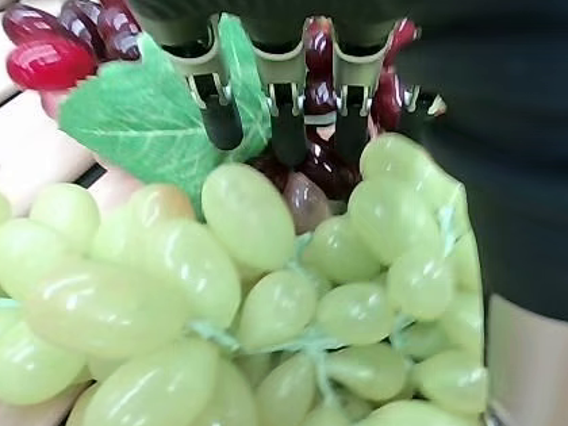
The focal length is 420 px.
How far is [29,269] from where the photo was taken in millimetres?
133

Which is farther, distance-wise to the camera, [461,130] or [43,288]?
[43,288]

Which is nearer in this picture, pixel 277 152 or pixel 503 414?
pixel 503 414

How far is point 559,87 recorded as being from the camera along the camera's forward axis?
0.134 ft

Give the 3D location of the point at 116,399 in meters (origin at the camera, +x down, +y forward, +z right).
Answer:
(0.041, 0.094, -0.036)

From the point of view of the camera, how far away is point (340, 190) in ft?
0.587

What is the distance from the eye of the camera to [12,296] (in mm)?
142

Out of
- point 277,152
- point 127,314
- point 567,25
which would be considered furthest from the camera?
point 277,152

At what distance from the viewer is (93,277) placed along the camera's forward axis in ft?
0.325

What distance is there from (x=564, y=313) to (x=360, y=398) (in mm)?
74

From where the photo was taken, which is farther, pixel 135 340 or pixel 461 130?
pixel 135 340

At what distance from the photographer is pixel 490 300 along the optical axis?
5.9 centimetres

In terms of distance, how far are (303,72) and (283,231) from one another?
0.212 feet

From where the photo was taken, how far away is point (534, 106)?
0.043 metres

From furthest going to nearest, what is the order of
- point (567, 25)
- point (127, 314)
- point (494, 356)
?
point (127, 314), point (494, 356), point (567, 25)

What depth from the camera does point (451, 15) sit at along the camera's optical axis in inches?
1.89

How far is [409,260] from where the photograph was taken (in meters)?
0.111

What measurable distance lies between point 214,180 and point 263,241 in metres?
0.021

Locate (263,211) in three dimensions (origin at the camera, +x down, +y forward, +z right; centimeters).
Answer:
(0.0, 12.0, -0.6)

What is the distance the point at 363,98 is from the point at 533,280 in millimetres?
124

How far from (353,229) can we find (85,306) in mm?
69

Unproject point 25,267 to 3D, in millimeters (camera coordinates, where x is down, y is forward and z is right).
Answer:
(17, 134, -74)
